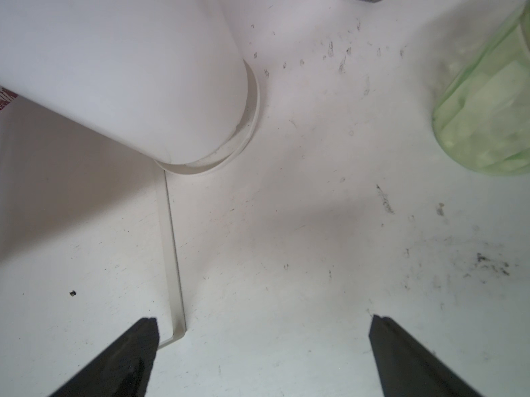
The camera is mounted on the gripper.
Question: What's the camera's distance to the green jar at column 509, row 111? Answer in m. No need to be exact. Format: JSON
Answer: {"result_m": 0.11}

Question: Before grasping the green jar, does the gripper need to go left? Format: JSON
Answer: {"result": false}

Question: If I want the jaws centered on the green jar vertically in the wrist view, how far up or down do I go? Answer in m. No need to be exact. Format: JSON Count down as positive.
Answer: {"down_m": -0.07}

